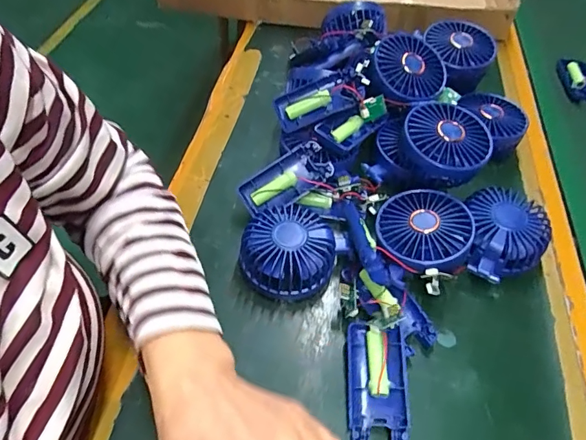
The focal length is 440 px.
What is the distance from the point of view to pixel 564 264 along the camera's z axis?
1.409 ft

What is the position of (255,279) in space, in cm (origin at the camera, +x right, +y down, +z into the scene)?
(-3.3, 5.3, 38.6)

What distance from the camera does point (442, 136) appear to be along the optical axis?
417 mm

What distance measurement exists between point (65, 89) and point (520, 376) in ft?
1.346

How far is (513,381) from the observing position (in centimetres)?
36.1

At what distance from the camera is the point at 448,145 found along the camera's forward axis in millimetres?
418

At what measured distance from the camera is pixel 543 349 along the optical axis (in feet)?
1.238

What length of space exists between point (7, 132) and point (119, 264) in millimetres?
105

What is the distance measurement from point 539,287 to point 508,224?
70 mm

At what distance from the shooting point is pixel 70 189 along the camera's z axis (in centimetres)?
29.2

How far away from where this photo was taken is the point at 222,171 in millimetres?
501

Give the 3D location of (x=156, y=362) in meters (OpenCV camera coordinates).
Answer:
(-0.077, 0.080, 0.246)

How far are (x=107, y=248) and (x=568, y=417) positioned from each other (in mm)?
377

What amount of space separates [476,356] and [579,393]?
8.2 centimetres

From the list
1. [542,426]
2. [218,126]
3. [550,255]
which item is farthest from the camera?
[218,126]

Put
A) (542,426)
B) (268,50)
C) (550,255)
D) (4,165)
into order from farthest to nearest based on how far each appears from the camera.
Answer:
(268,50), (550,255), (542,426), (4,165)

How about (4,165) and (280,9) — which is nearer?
(4,165)

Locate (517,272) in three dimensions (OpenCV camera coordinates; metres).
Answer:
(0.211, 0.049, 0.411)

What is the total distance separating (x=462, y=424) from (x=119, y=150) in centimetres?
33.7

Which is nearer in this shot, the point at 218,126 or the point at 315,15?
the point at 218,126

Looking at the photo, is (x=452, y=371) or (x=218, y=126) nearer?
(x=452, y=371)

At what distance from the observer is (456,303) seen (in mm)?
409

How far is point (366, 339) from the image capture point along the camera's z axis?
354 millimetres
